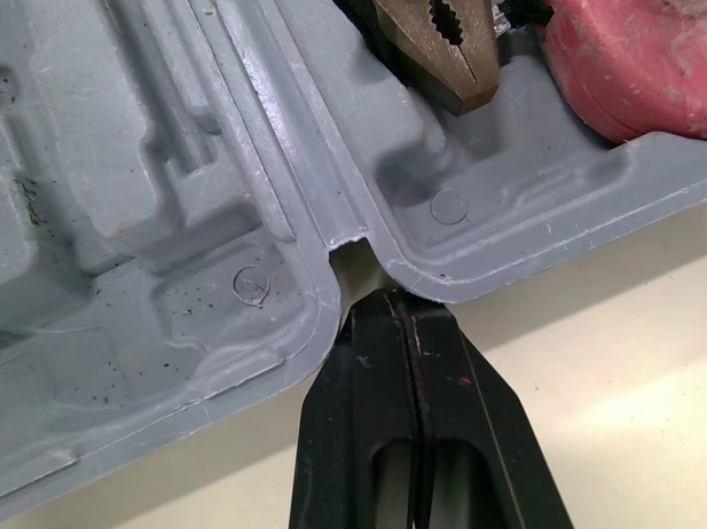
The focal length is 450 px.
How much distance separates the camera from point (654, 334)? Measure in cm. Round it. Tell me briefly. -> In camera coordinates, point (654, 334) has a depth of 10 cm.
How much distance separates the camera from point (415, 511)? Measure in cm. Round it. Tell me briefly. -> In camera coordinates, point (415, 511) has a depth of 6 cm.
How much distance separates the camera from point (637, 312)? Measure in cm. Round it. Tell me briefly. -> In camera coordinates, point (637, 312) has a depth of 10 cm.
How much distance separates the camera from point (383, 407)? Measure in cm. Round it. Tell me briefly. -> In camera coordinates, point (383, 407) has a depth of 6 cm.
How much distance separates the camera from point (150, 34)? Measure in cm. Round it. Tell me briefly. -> In camera coordinates, point (150, 34) has a depth of 10 cm.
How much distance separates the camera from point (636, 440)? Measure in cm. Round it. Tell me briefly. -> In camera coordinates, point (636, 440) has a depth of 10 cm.
